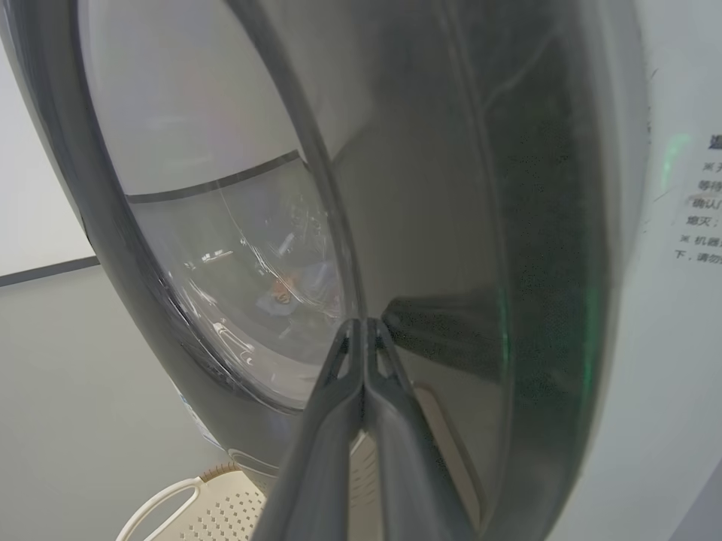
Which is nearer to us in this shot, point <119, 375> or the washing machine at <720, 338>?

Closer: the washing machine at <720, 338>

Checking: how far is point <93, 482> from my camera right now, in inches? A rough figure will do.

About 22 in from the camera.

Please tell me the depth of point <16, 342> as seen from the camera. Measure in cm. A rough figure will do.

Around 98 cm.

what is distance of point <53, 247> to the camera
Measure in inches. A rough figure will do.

Roughly 50 in.

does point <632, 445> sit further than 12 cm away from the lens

Yep

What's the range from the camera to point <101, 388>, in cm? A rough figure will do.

About 77 cm from the camera.

